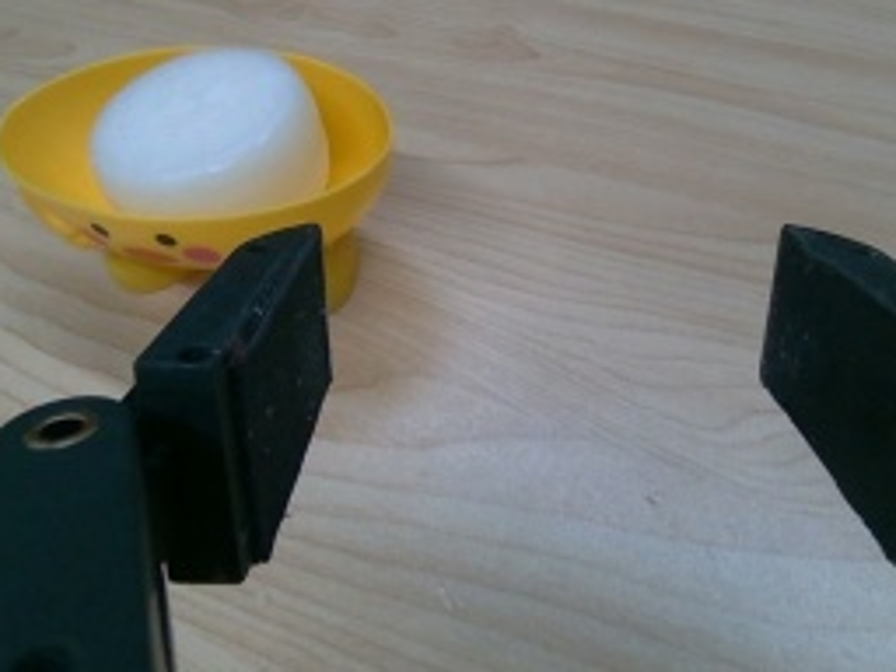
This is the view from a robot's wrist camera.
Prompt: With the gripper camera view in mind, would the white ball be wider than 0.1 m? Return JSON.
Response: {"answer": false}

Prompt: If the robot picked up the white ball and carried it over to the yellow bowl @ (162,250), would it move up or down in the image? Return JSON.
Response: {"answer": "down"}

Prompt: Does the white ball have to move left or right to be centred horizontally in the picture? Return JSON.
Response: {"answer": "right"}

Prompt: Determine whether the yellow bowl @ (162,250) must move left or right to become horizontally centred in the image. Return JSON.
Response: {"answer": "right"}

